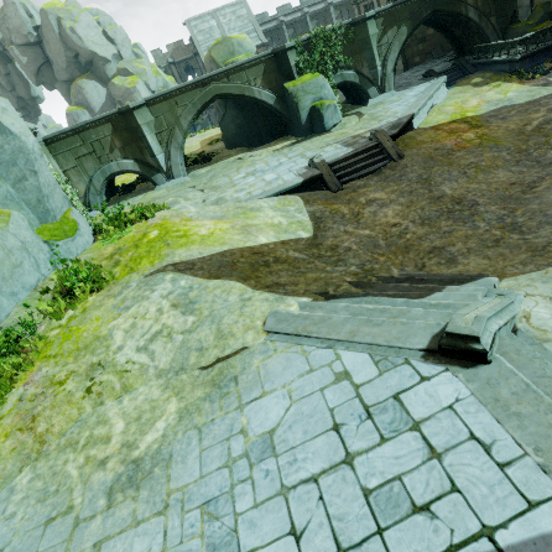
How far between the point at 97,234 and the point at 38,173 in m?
3.34

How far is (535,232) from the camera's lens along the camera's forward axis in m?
9.36

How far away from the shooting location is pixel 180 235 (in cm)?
1265

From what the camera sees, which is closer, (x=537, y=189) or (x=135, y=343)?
(x=135, y=343)

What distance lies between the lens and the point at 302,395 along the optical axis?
250 inches

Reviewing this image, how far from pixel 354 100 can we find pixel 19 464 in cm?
2621

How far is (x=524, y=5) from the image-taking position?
2296 centimetres

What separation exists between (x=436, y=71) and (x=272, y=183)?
59.3 feet

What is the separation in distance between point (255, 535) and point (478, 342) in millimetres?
3723

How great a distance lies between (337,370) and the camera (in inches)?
255

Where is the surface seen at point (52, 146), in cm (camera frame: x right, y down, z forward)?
(-1229, -724, 2231)

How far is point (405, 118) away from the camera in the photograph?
59.6ft

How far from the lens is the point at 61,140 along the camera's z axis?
73.0 ft

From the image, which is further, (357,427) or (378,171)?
(378,171)

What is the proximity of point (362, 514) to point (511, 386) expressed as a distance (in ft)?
8.04

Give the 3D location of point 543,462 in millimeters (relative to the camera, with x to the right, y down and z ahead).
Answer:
(2873, 1977, 4218)

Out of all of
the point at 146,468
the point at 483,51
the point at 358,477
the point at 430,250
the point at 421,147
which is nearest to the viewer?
the point at 358,477

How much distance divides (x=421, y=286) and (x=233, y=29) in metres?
53.9

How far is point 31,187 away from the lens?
44.3 ft

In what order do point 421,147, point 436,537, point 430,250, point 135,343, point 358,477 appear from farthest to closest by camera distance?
point 421,147 > point 430,250 > point 135,343 > point 358,477 > point 436,537

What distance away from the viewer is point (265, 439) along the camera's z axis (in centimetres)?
592

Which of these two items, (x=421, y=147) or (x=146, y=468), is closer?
(x=146, y=468)

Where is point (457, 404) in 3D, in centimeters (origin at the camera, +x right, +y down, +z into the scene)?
(238, 166, 517)
